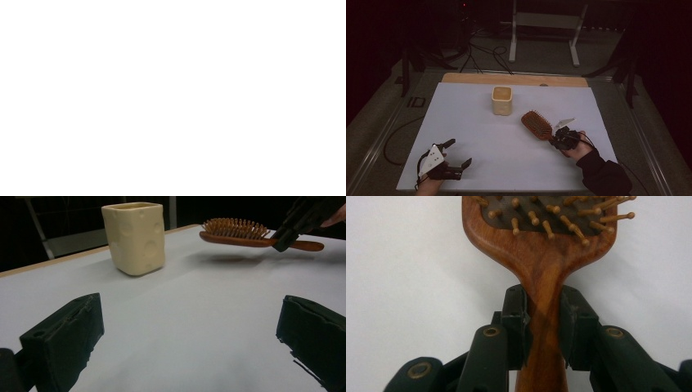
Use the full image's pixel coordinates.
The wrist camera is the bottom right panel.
When you look at this picture and think about how far things are from the camera, which would you say is nearer, the handle located at (543, 318) or the point at (405, 265)?
Answer:
The handle located at (543, 318), I think.
For this image, determine the depth of the bristles located at (547, 206). In centimetres, please. Round it.
Answer:
I'd estimate 8 centimetres.
what is distance of the point at (479, 196) to the camera
In centimetres, please. Round it.
Answer:
Looks like 8 centimetres.
Say whether the point at (430, 315) is located less than 18 centimetres from the camera that shot this. Yes or no?
Answer:
yes
Estimate depth: the point at (644, 302). In centimetres, please. Round it.
Answer:
Maybe 14 centimetres.
What depth would a depth sensor at the camera report for the point at (452, 313) in centimetres? Round it.
Answer:
Maybe 13 centimetres.
Estimate the camera's range to the point at (559, 223). In centimetres, please. Round it.
Answer:
Around 8 centimetres.
